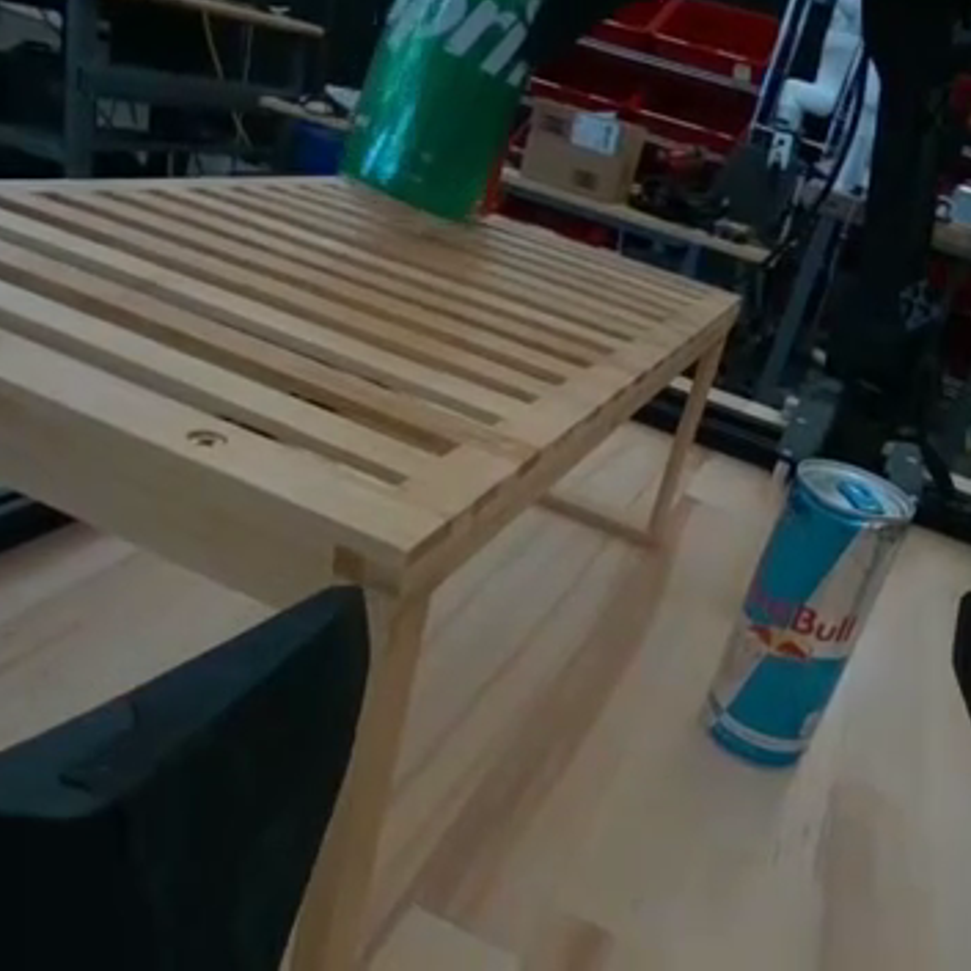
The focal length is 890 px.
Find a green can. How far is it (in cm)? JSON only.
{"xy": [446, 75], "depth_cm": 40.7}
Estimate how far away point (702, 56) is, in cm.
376.3
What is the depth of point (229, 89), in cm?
331.1
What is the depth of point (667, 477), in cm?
58.7
